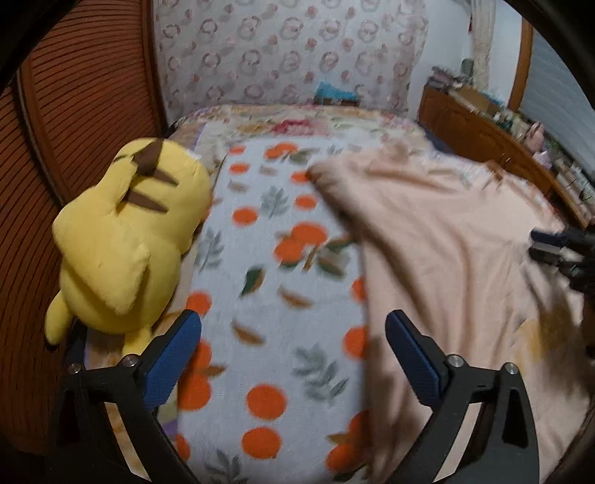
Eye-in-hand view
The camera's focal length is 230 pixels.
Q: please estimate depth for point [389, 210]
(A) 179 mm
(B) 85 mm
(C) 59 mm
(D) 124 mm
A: (A)
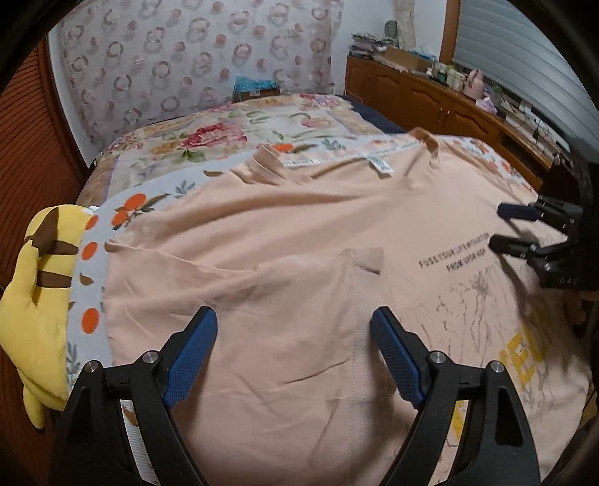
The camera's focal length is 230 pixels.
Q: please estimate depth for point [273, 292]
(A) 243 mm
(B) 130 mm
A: (B)
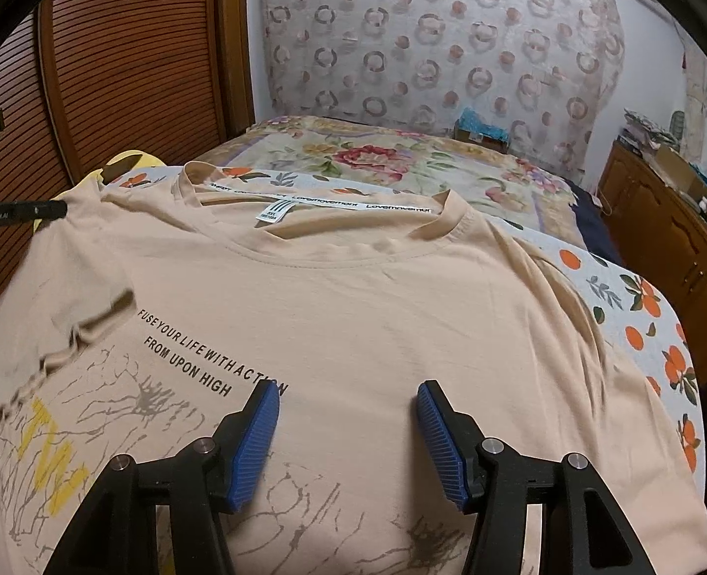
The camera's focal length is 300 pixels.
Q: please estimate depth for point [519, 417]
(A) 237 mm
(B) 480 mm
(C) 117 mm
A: (C)
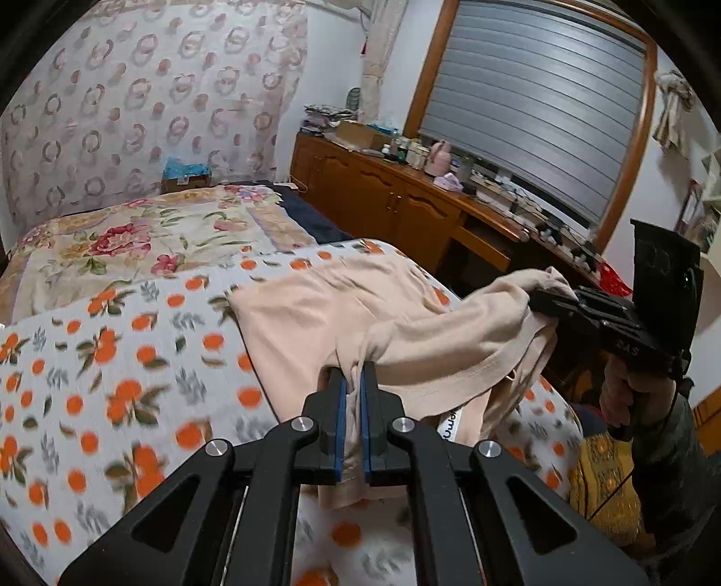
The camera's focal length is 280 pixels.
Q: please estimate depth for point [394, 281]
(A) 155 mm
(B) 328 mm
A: (B)
